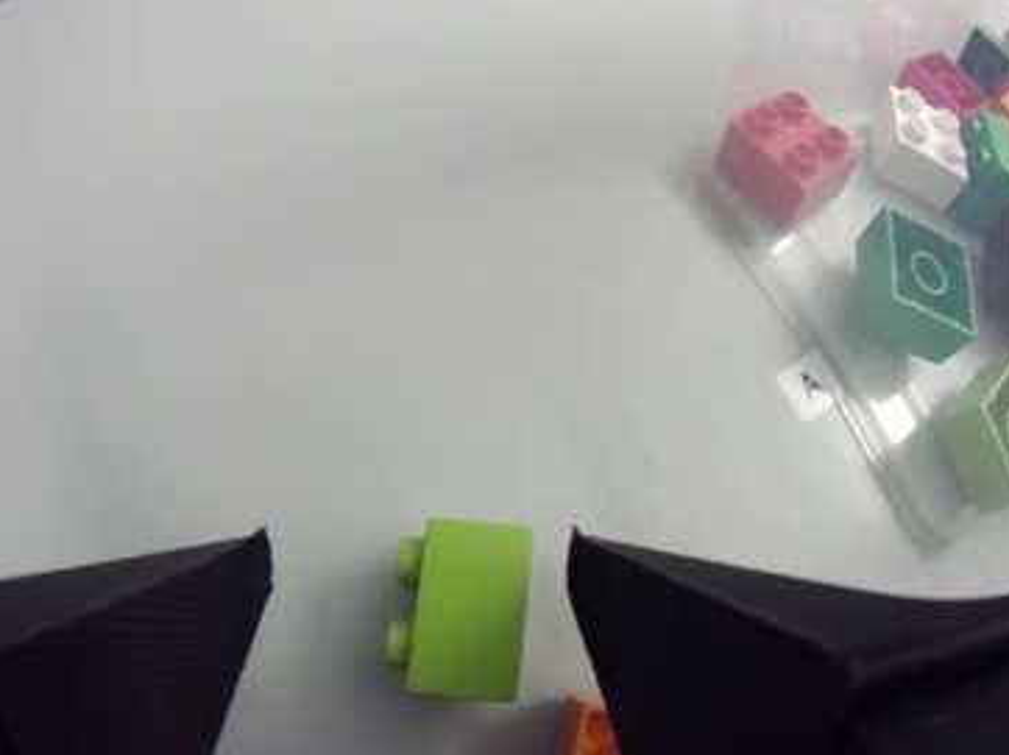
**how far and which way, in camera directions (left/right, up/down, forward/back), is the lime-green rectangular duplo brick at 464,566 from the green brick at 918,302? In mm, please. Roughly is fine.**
124 millimetres to the left; 53 millimetres down; 22 millimetres back

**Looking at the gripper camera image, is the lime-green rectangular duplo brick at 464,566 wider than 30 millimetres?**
no

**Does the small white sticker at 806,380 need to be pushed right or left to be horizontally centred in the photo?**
left

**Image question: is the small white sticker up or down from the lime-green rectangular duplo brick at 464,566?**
up

